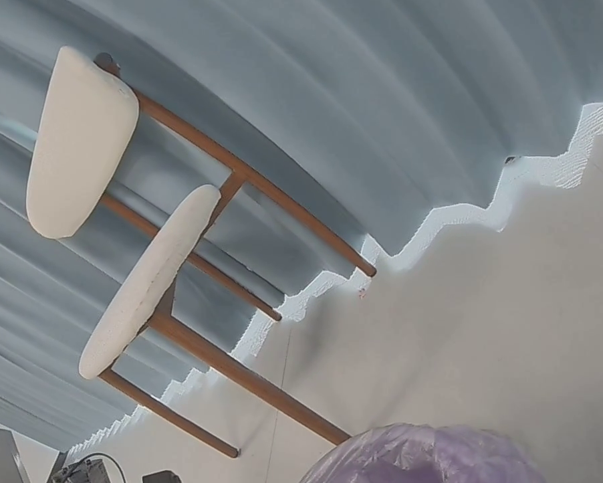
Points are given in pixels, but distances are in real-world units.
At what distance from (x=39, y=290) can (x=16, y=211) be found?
34.5cm

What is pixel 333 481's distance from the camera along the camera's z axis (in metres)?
0.23

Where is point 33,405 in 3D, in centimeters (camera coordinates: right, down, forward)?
(-177.3, 98.8, 167.6)

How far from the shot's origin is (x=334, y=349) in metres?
0.75

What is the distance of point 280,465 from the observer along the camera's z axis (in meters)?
0.61

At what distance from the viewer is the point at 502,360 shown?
1.494 feet

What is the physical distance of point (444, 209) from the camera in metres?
0.76

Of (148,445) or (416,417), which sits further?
(148,445)

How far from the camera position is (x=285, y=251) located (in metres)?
0.94

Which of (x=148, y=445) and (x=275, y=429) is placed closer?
(x=275, y=429)

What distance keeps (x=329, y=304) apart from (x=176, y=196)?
471 millimetres

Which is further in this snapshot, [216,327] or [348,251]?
[216,327]

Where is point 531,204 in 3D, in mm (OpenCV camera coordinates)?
(426, -89, 605)

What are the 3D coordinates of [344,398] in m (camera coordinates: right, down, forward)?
(0.091, 0.300, 0.629)

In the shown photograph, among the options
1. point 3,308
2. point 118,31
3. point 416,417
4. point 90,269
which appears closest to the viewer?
point 416,417

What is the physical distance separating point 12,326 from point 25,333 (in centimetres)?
6.2

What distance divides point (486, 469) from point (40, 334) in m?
1.50

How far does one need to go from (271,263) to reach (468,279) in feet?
1.69

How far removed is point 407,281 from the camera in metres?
0.73

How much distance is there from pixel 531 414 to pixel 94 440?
8.490 feet

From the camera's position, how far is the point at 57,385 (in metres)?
1.41

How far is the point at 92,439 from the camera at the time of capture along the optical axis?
1.90m

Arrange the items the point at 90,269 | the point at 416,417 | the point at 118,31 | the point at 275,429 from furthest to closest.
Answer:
the point at 90,269
the point at 275,429
the point at 118,31
the point at 416,417
